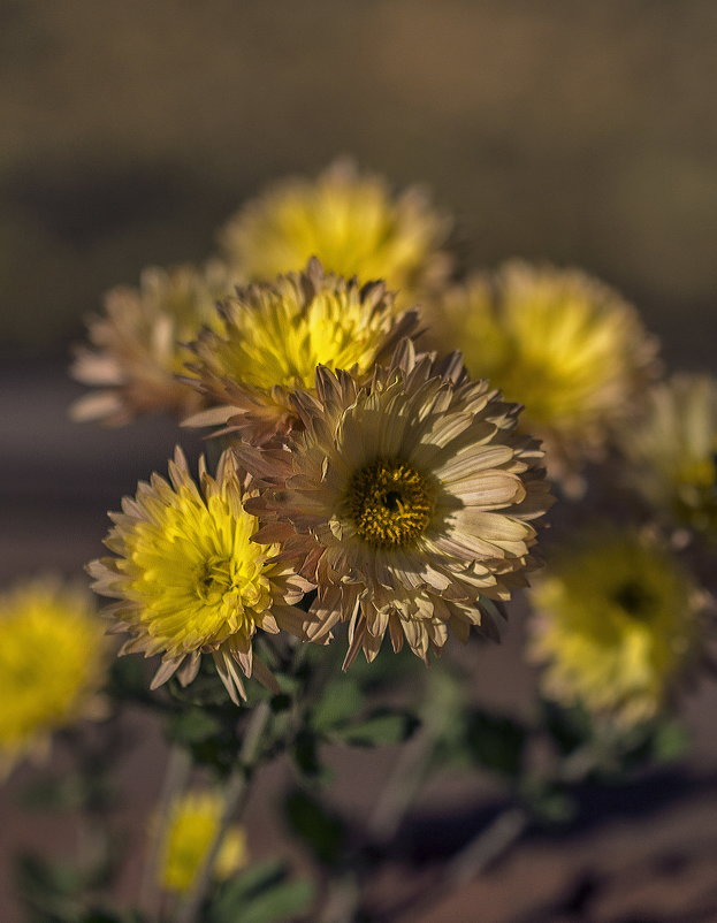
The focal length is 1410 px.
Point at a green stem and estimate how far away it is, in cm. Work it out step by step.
Location: (402, 786)
Edge pixels: (374, 841), (432, 725)
Size in the image = √((432 − 374)² + (841 − 725)²) = 130 px
Real size ≈ 3.3 cm
Distance from the camera = focal length × real size ÷ size in the image = 1410 × 3.3 ÷ 130 = 35.8 cm
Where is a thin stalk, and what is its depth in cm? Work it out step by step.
Location: (160, 828)
Edge pixels: (144, 910), (181, 747)
Size in the image = √((181 − 144)² + (910 − 747)²) = 167 px
Real size ≈ 3.9 cm
Distance from the camera = focal length × real size ÷ size in the image = 1410 × 3.9 ÷ 167 = 32.9 cm
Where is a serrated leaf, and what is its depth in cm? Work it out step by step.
Location: (379, 729)
Edge pixels: (334, 738), (419, 722)
Size in the image = √((419 − 334)² + (738 − 722)²) = 86 px
Real size ≈ 1.6 cm
Distance from the camera = focal length × real size ÷ size in the image = 1410 × 1.6 ÷ 86 = 26.2 cm
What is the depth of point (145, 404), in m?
0.26
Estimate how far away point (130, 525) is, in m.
0.23
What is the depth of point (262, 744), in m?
0.25
